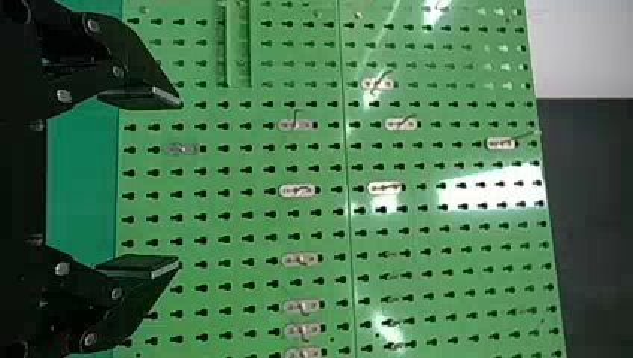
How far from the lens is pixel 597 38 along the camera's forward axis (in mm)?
1350

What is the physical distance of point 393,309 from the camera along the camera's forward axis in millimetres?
700

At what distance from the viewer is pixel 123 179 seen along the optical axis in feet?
2.214

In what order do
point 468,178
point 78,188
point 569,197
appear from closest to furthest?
1. point 78,188
2. point 468,178
3. point 569,197

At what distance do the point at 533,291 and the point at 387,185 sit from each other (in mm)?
420

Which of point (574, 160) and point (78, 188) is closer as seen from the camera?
point (78, 188)

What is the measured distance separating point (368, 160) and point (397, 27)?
0.341 meters

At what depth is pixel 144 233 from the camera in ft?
2.182

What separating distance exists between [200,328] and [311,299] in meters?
0.233

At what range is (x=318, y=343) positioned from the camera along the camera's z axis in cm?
67.6

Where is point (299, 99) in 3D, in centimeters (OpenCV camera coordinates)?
(-3.7, -18.8, 73.7)

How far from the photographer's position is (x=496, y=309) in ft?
2.373

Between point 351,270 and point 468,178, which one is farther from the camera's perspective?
point 468,178

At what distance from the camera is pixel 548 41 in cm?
132.4

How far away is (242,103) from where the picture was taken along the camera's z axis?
2.373 feet

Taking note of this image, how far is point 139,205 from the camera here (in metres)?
0.671

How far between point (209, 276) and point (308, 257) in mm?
209

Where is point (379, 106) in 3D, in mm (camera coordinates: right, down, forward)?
(151, -175, 754)

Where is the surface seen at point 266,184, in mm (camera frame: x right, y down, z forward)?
(-107, 7, 704)

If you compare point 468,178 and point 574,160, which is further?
point 574,160

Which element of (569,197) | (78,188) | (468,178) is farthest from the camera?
(569,197)

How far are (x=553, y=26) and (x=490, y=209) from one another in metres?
1.074

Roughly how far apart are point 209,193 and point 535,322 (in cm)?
78.8
